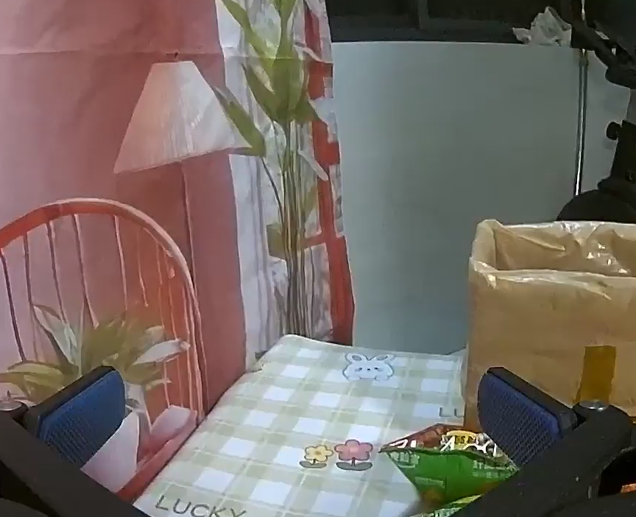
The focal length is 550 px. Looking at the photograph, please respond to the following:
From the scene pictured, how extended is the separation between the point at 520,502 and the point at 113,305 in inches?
21.36

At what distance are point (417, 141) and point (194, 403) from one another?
3.438 ft

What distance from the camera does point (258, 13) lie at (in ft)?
2.542

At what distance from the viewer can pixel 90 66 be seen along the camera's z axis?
488 millimetres

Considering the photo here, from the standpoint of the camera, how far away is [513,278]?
44.0 cm

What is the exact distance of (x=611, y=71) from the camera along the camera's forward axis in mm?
1242

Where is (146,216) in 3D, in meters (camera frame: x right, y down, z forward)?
(-0.190, -0.047, 0.592)

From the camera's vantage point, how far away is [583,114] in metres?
1.770

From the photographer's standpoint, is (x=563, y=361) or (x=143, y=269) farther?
(x=143, y=269)

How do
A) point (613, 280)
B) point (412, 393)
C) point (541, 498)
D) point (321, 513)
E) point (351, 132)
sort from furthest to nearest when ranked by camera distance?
point (351, 132) → point (412, 393) → point (321, 513) → point (613, 280) → point (541, 498)

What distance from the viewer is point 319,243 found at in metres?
1.017

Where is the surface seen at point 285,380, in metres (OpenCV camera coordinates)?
(-0.043, 0.168, 0.746)

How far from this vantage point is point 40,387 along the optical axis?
0.458m

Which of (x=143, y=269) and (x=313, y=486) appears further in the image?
(x=143, y=269)

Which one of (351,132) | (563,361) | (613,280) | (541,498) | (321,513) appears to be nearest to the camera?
(541,498)

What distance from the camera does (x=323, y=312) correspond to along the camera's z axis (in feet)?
3.450

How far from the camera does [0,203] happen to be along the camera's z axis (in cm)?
40.8

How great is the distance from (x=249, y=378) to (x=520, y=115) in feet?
4.336

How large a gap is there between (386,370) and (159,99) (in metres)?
0.463

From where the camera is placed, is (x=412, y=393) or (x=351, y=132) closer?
(x=412, y=393)

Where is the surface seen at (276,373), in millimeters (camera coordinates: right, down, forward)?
(-58, 161, 765)

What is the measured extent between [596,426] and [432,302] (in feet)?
5.247

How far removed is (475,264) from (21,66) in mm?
433
